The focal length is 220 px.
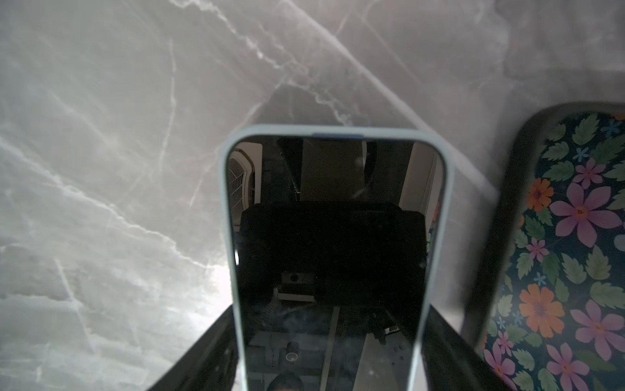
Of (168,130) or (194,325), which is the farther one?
(194,325)

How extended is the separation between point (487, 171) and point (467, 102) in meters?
0.03

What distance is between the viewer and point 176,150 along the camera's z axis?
0.281ft

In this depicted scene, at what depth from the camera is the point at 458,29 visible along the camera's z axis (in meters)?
0.07

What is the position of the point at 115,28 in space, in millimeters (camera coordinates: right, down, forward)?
(-74, -52, 76)

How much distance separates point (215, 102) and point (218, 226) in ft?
0.15

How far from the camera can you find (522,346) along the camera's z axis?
8.1cm

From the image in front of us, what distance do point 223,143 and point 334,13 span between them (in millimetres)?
59

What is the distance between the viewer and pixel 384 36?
75mm

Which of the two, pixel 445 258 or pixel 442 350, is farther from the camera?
pixel 445 258

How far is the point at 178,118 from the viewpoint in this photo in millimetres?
83

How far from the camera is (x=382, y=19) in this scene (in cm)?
7.4

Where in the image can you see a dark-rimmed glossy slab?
(339, 254)

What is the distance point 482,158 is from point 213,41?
10.6cm

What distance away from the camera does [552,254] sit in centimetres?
7.5

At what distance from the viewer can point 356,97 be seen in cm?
8.0

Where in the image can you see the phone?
[333, 220]

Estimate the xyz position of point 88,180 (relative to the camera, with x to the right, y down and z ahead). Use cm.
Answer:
(-9.7, -0.3, 8.9)
